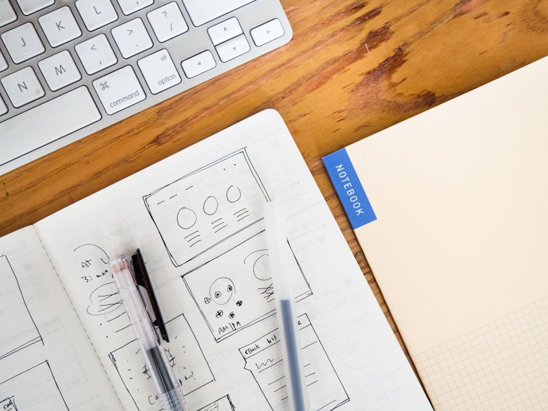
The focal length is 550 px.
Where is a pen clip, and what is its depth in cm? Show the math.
Pixel: (147, 286)
Edges: (135, 252), (167, 341)
Apparent span = sqrt((167 - 135)**2 + (341 - 252)**2) = 95 px
True span ~ 4.3 cm
Distance = focal length * true span / apparent span = 550 * 4.3 / 95 = 24.9 cm
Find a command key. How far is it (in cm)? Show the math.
Pixel: (119, 89)
Edges: (98, 96), (140, 83)
Apparent span = sqrt((140 - 98)**2 + (96 - 83)**2) = 44 px
True span ~ 2.0 cm
Distance = focal length * true span / apparent span = 550 * 2.0 / 44 = 25.0 cm
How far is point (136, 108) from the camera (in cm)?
24.9
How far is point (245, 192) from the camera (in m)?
0.26
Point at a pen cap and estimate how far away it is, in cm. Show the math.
Pixel: (278, 250)
Edges: (272, 201), (284, 298)
Apparent span = sqrt((284 - 272)**2 + (298 - 201)**2) = 98 px
True span ~ 4.5 cm
Distance = focal length * true span / apparent span = 550 * 4.5 / 98 = 25.3 cm
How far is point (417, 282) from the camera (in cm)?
25.6
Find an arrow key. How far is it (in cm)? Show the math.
Pixel: (224, 31)
Edges: (210, 37), (239, 24)
Apparent span = sqrt((239 - 210)**2 + (37 - 24)**2) = 32 px
True span ~ 1.4 cm
Distance = focal length * true span / apparent span = 550 * 1.4 / 32 = 24.1 cm
